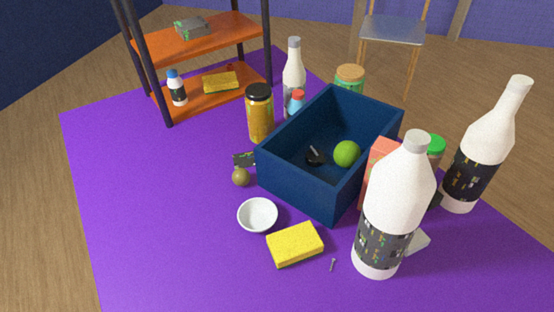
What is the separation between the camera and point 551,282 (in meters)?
0.582

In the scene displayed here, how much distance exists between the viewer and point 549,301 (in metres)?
0.560

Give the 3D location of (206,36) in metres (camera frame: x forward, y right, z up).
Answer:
(0.902, -0.194, 0.328)

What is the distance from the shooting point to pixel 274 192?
0.733m

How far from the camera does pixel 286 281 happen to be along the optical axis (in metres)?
0.601

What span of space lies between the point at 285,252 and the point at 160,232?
27.2 centimetres

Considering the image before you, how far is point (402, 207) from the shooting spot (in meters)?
0.439

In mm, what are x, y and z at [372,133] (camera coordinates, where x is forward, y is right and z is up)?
(835, 244, 58)

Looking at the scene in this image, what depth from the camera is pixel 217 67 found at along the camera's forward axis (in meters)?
1.122

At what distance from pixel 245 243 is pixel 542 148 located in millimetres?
2259

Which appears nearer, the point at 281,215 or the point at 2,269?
the point at 281,215

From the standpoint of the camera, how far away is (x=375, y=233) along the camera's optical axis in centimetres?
50.6

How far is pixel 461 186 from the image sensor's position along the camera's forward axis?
63.9 cm

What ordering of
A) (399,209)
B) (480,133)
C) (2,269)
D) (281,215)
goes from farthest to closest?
1. (2,269)
2. (281,215)
3. (480,133)
4. (399,209)

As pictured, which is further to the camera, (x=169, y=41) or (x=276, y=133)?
(x=169, y=41)

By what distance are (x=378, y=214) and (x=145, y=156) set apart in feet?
2.025

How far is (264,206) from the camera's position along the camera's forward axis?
705 mm

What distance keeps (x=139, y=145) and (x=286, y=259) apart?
524 millimetres

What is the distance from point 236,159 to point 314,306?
398mm

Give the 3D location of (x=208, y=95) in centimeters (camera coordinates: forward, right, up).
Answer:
(100.7, -21.2, 18.6)

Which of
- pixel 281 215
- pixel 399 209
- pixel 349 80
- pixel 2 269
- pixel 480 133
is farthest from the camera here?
pixel 2 269

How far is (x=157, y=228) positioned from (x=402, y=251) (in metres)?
0.483
